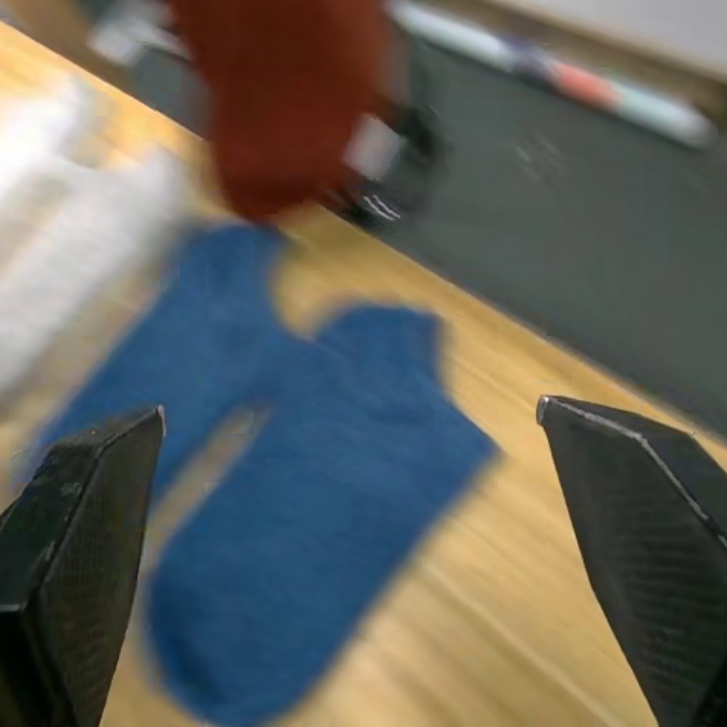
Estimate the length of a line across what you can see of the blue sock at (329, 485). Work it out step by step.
Real size ≈ 16.3 cm
Edge pixels: (170, 691), (436, 348)
Apparent size = √((436 − 170)² + (691 − 348)²) = 434 px
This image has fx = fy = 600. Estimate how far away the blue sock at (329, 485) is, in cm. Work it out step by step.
Depth = focal length × real size ÷ apparent size = 600 × 16.3 ÷ 434 = 22.5 cm
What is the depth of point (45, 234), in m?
0.33
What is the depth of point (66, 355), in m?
0.30
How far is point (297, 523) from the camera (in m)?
0.23
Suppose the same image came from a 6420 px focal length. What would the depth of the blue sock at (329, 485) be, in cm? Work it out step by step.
Depth = focal length × real size ÷ apparent size = 6420 × 16.3 ÷ 434 = 241.1 cm
